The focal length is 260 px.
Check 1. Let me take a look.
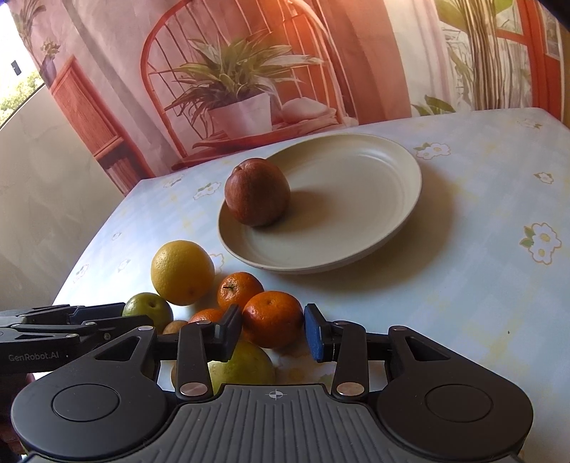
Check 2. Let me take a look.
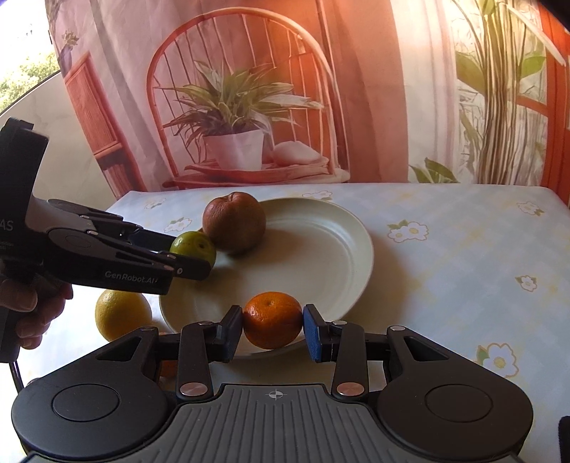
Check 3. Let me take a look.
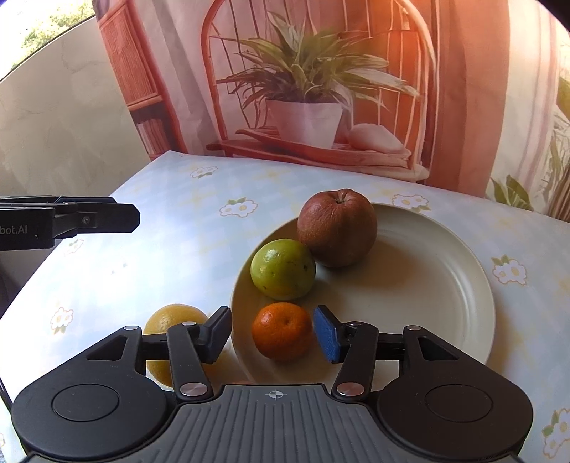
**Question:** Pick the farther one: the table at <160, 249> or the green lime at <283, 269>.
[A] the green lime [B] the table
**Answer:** B

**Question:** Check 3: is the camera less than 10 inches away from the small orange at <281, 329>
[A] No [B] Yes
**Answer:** B

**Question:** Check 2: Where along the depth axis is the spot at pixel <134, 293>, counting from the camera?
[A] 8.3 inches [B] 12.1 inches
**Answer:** A

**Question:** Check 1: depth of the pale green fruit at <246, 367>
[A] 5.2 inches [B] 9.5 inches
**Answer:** A

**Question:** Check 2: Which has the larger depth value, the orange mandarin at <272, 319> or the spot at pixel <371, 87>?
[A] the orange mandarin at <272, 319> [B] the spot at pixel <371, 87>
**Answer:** B

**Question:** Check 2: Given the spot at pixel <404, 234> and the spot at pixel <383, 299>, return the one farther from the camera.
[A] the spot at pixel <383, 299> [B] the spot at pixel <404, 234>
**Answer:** B

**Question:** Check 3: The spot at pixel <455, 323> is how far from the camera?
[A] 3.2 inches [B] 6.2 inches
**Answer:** B

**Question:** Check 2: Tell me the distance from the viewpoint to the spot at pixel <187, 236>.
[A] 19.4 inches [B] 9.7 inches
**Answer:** B

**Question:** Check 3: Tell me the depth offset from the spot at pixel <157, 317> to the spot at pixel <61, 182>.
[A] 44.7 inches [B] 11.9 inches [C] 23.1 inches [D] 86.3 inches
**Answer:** C

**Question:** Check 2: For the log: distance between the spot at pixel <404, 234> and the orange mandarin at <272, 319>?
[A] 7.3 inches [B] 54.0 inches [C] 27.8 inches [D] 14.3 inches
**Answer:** A

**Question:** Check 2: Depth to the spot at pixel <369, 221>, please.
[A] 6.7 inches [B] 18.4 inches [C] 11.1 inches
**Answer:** C

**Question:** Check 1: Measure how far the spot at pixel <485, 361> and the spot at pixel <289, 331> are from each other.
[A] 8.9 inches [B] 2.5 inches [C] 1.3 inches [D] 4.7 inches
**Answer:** D

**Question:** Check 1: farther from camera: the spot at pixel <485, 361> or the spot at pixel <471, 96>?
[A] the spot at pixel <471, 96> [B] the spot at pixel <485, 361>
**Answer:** A

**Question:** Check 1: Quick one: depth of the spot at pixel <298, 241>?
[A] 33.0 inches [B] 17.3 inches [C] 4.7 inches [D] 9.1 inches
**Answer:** D

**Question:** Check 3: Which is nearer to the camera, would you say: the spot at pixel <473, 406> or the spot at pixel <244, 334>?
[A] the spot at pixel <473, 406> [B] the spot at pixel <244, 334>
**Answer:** A

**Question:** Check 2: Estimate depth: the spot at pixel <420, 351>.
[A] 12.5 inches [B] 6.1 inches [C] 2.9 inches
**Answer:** C

